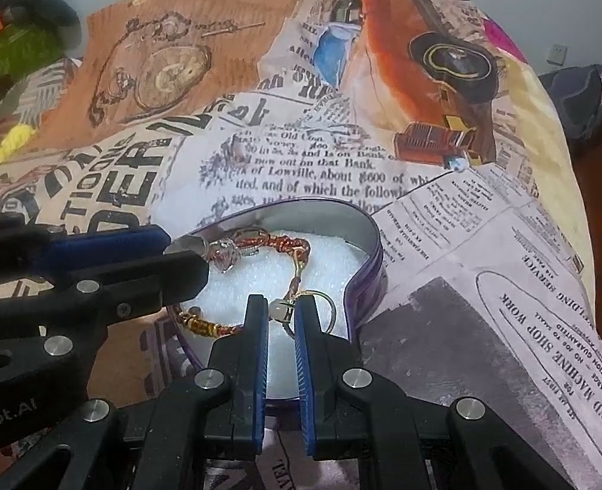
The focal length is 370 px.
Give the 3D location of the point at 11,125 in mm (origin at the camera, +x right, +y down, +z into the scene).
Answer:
(-804, -321, 747)

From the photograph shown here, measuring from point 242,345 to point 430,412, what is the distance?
0.050m

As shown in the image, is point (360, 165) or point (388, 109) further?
point (388, 109)

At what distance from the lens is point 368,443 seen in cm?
6.5

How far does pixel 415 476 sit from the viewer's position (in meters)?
0.053

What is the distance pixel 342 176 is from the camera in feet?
0.715

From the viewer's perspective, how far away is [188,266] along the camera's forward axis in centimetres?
12.4

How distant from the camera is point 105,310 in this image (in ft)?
0.292

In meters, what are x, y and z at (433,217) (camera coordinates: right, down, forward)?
(0.075, -0.014, 0.197)

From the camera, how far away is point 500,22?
41.47 inches

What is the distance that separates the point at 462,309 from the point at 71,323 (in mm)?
153

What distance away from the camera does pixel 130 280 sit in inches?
4.13

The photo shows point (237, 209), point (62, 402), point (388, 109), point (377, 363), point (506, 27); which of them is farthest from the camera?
point (506, 27)

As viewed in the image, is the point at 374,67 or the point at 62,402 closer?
the point at 62,402

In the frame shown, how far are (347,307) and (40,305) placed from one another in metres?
0.106

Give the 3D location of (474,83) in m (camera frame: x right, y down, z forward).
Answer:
(0.252, -0.222, 0.444)

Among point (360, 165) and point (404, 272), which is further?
point (360, 165)

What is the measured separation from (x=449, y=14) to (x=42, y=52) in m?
1.649

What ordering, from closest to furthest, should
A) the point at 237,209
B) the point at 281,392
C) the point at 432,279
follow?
1. the point at 281,392
2. the point at 432,279
3. the point at 237,209

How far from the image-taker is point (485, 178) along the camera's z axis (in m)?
0.214

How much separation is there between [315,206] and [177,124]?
0.172 metres

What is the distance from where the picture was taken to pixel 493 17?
41.12 inches

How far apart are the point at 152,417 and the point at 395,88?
0.480 meters
